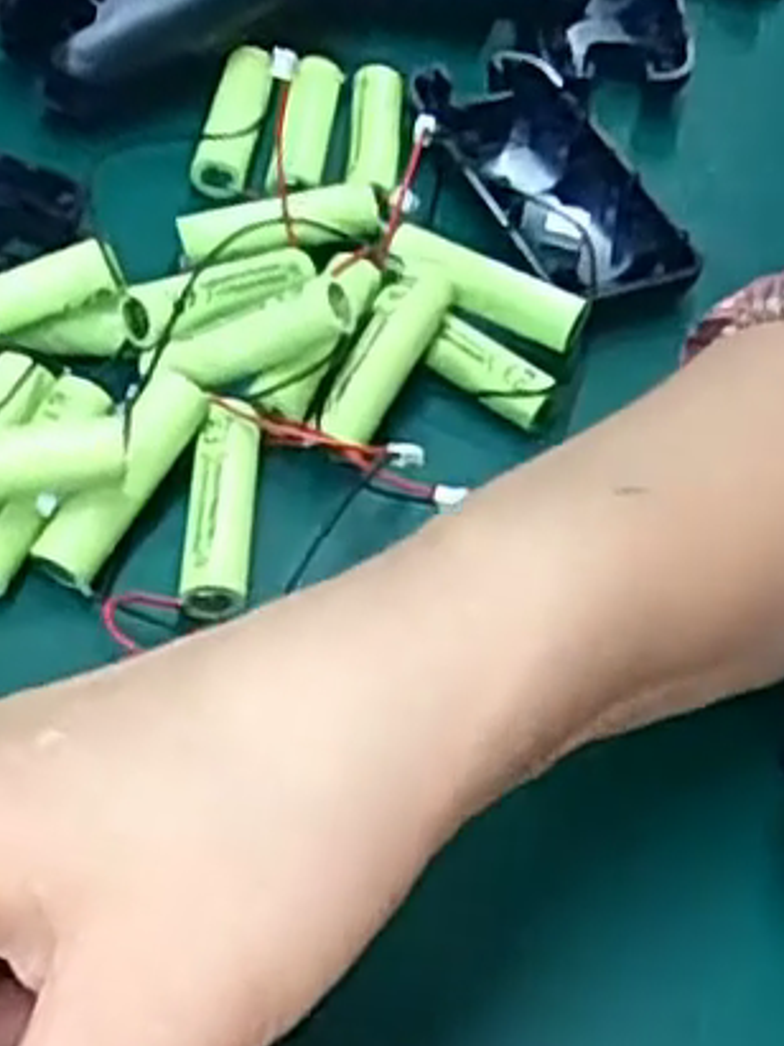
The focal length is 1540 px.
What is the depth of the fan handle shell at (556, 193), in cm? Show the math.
Edges: (434, 68), (623, 300)
Physical span: about 7.8 cm
Apparent span = sqrt((623 - 434)^2 + (300 - 68)^2) = 299 px
Depth = focal length * physical span / apparent span = 1540 * 7.8 / 299 = 40.2 cm
